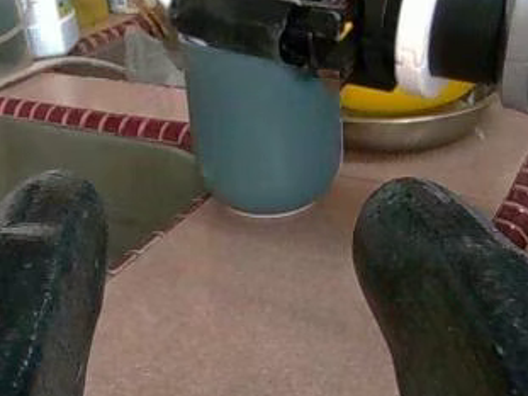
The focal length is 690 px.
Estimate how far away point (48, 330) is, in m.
0.065
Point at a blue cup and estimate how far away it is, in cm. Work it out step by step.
Position in the image: (265, 116)
Endpoints: (192, 131), (341, 118)
Apparent span = sqrt((341 - 192)^2 + (131 - 118)^2) = 150 px
Real span: about 7.7 cm
Distance = focal length * real span / apparent span = 690 * 7.7 / 150 = 35.4 cm
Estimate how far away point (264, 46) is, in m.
0.289
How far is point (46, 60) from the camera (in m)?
0.714
